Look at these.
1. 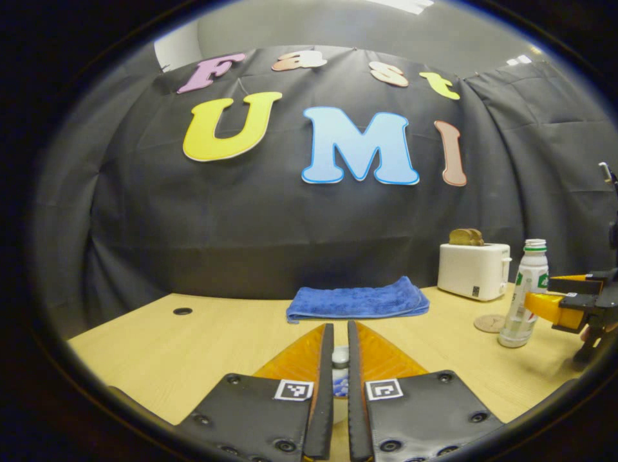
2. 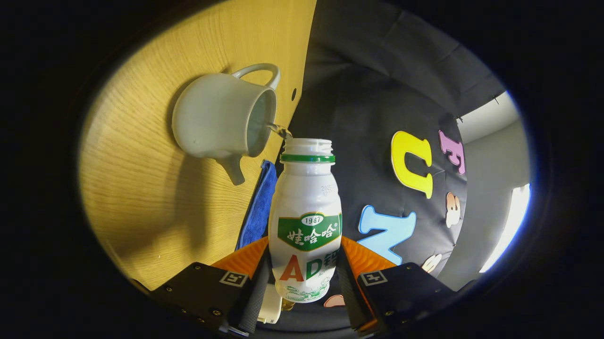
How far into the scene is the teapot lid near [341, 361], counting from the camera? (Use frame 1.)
About 0.086 m
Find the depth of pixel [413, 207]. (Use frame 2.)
About 0.464 m
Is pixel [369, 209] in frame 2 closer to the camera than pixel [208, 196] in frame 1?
Yes
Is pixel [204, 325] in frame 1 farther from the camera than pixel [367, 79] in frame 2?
No
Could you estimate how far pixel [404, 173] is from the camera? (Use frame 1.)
About 0.591 m
